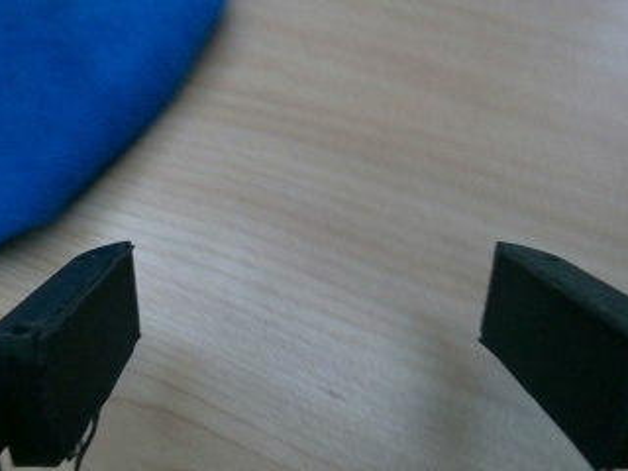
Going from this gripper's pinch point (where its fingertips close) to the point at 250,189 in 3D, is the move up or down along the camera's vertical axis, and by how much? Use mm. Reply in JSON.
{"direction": "up", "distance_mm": 22}

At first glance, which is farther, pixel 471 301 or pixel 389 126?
pixel 389 126

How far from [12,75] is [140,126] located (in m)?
0.047

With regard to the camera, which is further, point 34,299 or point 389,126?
point 389,126

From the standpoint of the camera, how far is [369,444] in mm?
105

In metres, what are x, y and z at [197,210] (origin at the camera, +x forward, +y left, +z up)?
(0.135, 0.038, 0.008)

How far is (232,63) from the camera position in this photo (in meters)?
0.170

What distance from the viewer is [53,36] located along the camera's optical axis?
14.7 centimetres

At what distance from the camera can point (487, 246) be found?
0.438ft

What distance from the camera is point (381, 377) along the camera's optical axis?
0.113m

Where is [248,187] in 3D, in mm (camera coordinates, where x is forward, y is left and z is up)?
(140, 22, 16)

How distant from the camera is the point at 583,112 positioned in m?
0.163

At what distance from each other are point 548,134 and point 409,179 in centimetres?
5.5

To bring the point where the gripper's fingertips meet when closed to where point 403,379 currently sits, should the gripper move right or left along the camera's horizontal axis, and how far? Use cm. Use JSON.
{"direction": "right", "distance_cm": 2.5}

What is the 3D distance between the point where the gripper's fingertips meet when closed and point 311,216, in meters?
0.026

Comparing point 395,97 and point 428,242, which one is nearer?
point 428,242

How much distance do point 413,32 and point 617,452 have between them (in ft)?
0.545

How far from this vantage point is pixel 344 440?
0.343ft

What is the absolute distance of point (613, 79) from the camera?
0.172 m

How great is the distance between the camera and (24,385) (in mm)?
57

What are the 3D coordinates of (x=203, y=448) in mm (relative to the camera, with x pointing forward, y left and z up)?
(102, 27, -52)

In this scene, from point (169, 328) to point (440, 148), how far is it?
107 mm

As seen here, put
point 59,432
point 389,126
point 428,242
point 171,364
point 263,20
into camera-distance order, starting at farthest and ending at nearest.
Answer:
point 263,20
point 389,126
point 428,242
point 171,364
point 59,432

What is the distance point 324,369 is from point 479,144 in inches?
3.76

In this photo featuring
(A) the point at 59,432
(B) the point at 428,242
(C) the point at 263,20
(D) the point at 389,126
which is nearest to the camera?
(A) the point at 59,432

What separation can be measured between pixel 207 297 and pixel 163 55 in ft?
0.309

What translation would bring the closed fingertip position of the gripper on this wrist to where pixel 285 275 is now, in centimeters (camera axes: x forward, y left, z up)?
(1.3, 0.7, -0.5)
